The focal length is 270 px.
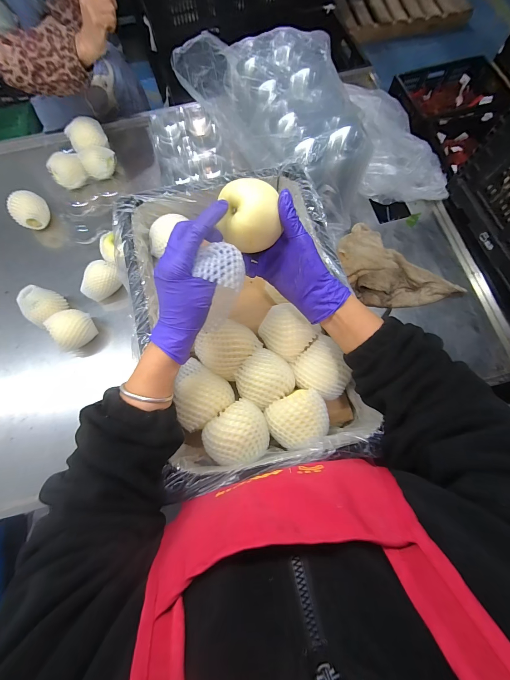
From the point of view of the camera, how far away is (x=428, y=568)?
0.168 m

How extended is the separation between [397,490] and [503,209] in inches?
27.80

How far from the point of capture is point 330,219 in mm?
707

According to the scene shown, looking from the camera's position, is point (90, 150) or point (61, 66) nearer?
point (61, 66)

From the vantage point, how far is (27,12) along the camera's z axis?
2.128 feet

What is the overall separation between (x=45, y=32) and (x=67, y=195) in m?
0.331

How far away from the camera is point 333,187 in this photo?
639 millimetres

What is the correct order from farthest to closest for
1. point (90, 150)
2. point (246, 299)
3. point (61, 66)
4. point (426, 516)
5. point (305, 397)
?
point (90, 150) > point (61, 66) > point (246, 299) > point (305, 397) > point (426, 516)

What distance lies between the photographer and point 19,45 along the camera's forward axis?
60.0 centimetres

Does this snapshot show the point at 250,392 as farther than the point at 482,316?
No

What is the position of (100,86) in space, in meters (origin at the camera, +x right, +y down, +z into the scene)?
(-0.463, -0.763, 0.819)

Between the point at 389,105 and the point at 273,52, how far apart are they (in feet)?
1.198

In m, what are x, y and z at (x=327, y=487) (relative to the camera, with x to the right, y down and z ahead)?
(0.064, 0.130, 0.240)

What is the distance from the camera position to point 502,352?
0.686 m

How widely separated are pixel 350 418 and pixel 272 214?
350 mm

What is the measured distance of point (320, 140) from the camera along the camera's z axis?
57.4 centimetres

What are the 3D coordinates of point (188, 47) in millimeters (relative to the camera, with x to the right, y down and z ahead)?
(-157, -689, 642)

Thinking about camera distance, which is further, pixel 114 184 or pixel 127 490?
pixel 114 184

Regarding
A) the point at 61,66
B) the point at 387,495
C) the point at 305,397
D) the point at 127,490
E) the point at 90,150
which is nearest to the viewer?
the point at 387,495

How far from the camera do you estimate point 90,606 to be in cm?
19.5

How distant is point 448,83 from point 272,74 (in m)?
1.743

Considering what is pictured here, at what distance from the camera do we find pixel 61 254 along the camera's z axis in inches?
29.51

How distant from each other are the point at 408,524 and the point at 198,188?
53.7cm
